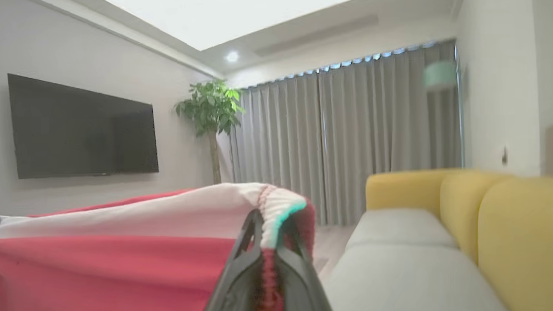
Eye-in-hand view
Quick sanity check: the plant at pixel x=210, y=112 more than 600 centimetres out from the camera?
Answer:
No
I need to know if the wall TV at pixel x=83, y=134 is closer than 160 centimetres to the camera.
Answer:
No
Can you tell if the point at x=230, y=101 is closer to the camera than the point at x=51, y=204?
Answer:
No
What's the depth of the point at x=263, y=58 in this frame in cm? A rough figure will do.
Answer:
412
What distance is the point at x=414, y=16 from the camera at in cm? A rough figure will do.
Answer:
329
